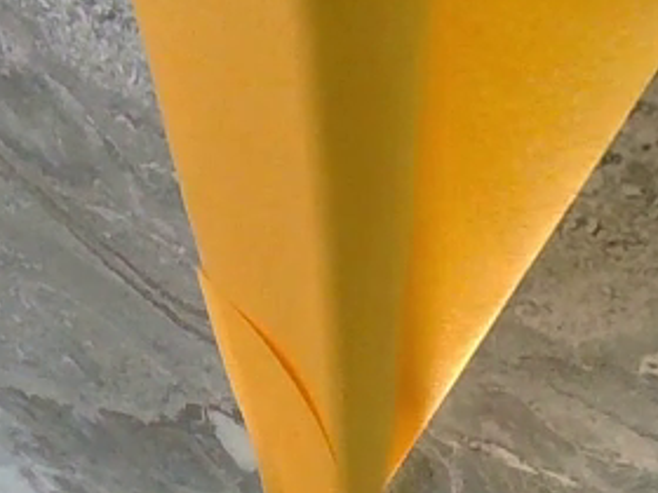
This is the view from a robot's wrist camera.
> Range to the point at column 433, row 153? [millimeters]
85
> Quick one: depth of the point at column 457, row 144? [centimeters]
8.3
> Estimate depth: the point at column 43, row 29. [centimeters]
13.6
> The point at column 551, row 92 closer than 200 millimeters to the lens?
Yep
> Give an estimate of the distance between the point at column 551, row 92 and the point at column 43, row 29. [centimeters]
8.6
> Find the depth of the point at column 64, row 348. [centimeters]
22.8
